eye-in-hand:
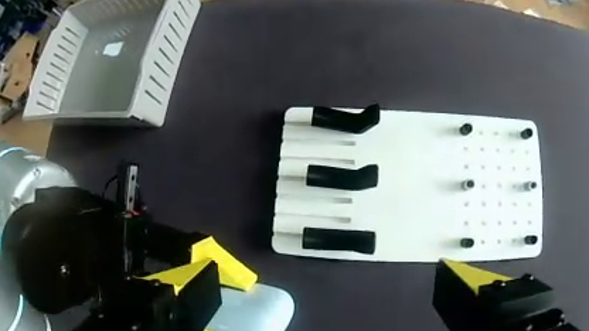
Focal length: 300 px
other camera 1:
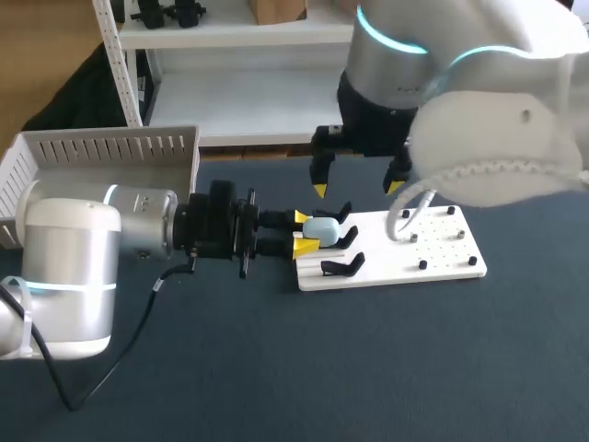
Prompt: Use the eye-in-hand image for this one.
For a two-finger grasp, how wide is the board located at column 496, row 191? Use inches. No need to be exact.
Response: 6 inches

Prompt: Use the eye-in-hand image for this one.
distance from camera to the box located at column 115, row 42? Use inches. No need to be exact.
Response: 16 inches

